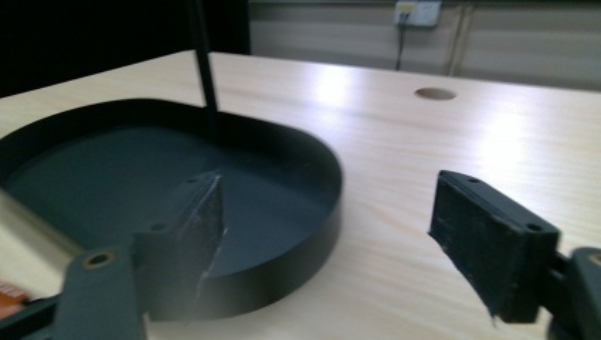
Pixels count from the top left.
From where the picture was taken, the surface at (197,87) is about 18.0 inches away.
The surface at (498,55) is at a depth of 45.9 inches.
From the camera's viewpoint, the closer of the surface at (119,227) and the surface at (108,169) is the surface at (119,227).
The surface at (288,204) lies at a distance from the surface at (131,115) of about 8.7 inches.
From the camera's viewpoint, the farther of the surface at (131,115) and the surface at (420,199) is the surface at (131,115).
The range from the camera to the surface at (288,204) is 8.3 inches.
